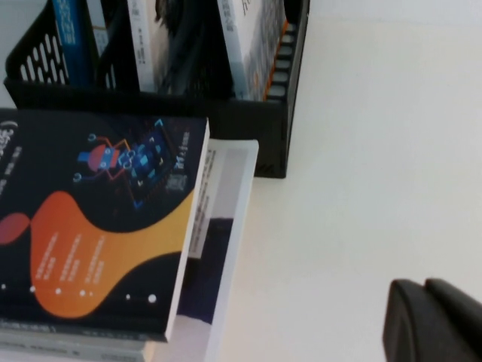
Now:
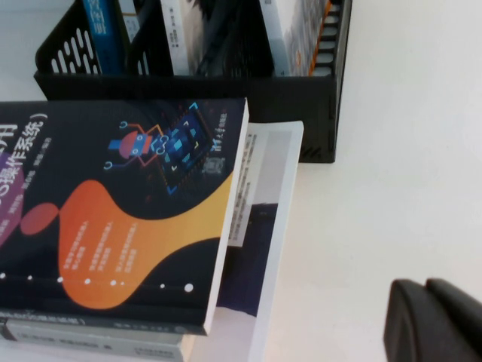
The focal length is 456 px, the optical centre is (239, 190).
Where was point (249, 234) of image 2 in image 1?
[207, 246]
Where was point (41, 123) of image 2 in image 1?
[12, 131]
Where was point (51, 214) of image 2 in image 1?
[22, 224]
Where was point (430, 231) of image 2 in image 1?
[365, 245]
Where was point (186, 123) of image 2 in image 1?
[152, 139]
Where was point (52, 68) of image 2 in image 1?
[21, 74]
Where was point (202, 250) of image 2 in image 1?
[165, 263]
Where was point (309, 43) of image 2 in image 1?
[267, 63]
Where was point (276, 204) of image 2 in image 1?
[231, 219]
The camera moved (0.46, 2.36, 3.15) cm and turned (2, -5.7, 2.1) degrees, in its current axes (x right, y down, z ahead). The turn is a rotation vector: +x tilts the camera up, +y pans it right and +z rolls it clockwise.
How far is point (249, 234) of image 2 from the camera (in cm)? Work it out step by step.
Same point in image 1: (207, 246)
Lens distortion: small
Without the rotation = (207, 246) rotated by (-2, 5.7, -2.1) degrees = (255, 262)
Disparity in y = 262 − 234 = 28 px
Pixels from centre = 262 − 190 = 72 px
Depth = (focal length × move down − pixels from centre × move ahead) / disparity = (456 × 2.36 − 72 × 3.15) / 28 = (1076.16 − 226.8) / 28 = 849.36 / 28 = 30.3 cm
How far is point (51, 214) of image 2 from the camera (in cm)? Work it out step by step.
Same point in image 1: (22, 224)
Lens distortion: small
Without the rotation = (22, 224) rotated by (-2, 5.7, -2.1) degrees = (76, 245)
Disparity in y = 245 − 214 = 31 px
Pixels from centre = 245 − 190 = 55 px
Depth = (focal length × move down − pixels from centre × move ahead) / disparity = (456 × 2.36 − 55 × 3.15) / 31 = (1076.16 − 173.25) / 31 = 902.91 / 31 = 29.1 cm
